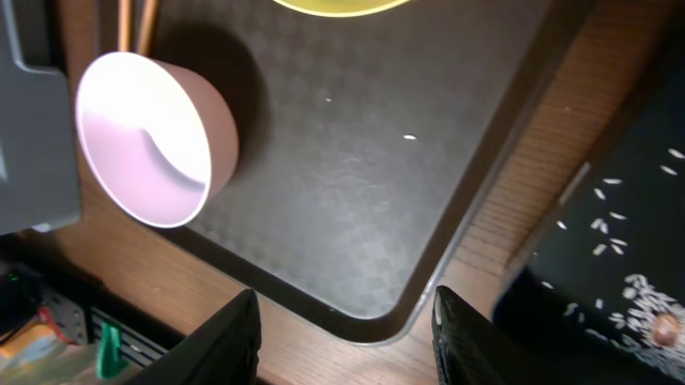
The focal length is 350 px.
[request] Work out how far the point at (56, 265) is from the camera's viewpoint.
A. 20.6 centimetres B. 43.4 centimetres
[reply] B
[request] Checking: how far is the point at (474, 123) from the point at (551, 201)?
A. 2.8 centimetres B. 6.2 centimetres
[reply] B
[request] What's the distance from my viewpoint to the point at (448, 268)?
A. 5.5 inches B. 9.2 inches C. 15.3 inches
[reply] B
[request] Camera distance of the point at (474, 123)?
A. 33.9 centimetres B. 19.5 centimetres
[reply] B
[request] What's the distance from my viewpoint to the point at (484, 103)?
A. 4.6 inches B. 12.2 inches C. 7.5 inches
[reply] C
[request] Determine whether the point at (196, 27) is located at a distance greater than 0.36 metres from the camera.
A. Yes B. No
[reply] B
